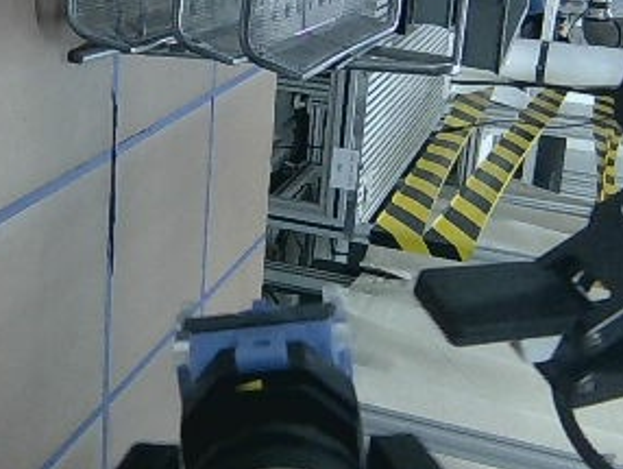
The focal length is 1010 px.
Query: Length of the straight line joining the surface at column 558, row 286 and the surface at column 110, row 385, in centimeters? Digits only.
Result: 65.4
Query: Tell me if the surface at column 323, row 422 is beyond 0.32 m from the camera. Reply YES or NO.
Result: NO.
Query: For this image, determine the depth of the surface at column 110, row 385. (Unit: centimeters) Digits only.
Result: 93.1
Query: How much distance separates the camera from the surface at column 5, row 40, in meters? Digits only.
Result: 0.643
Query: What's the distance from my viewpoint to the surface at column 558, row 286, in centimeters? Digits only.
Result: 34.5
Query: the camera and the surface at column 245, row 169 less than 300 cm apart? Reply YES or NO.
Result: YES.
